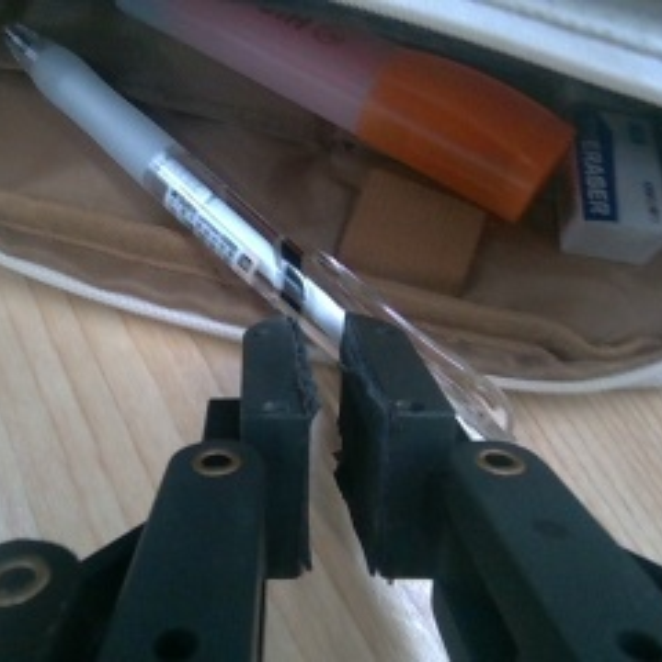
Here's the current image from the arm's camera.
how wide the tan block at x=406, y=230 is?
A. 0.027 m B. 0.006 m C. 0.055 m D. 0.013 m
A
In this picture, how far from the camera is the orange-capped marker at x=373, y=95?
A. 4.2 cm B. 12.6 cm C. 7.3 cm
B
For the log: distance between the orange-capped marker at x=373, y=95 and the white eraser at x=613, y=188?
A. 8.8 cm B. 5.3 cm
B
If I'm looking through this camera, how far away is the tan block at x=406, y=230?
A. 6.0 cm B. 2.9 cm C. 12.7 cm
C
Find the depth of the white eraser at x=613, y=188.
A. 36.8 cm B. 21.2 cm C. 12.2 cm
C
